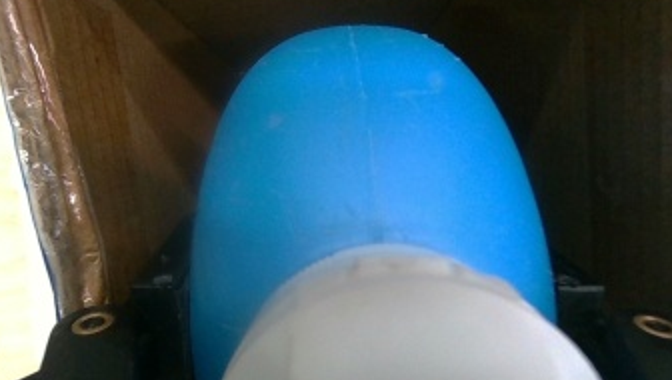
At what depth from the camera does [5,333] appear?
247mm

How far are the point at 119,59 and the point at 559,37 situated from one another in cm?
9.3

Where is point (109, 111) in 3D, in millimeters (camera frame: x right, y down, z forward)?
(-41, -14, 76)

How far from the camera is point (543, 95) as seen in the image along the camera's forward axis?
4.18 inches

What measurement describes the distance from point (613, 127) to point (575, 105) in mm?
12

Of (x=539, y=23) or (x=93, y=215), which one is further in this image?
(x=539, y=23)

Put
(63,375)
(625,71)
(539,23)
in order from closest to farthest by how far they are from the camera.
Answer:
1. (63,375)
2. (625,71)
3. (539,23)

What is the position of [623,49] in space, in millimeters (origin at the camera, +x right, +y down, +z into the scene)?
(49, -24, 80)

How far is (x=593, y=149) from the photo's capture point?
0.091 meters

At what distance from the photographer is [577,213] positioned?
0.092 metres

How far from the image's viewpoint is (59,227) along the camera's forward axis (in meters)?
0.063

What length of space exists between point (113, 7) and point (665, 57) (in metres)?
0.097

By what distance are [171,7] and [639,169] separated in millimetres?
108

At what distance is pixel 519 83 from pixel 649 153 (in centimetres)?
4.7

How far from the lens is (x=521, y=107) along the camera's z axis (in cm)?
11.7

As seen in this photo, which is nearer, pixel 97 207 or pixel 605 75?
pixel 97 207

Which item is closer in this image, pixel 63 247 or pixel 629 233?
pixel 63 247

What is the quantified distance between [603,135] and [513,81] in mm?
38

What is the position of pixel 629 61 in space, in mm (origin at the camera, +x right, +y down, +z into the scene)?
(50, -22, 79)

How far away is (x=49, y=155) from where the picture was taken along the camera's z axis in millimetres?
61

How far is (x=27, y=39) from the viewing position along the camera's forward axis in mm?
59

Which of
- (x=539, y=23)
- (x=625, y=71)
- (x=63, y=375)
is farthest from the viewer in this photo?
(x=539, y=23)

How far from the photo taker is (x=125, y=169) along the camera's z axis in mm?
75
